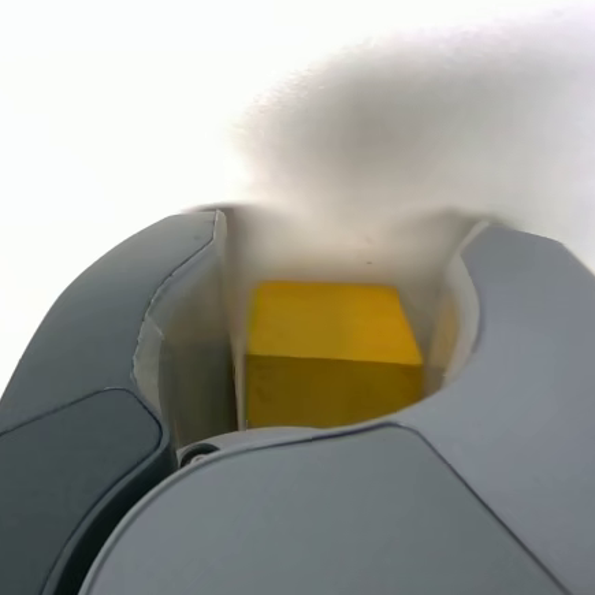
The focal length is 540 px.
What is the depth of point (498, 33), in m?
0.124
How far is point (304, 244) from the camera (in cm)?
15.2
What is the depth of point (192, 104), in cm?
14.0
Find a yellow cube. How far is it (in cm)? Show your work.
Position in the image: (331, 359)
Opposite edges: (246, 354), (419, 354)
Size in pixels = 419 - 246 = 173 px
Actual size ≈ 3.9 cm
Distance = focal length * actual size / size in pixels = 540 * 3.9 / 173 = 12.2 cm
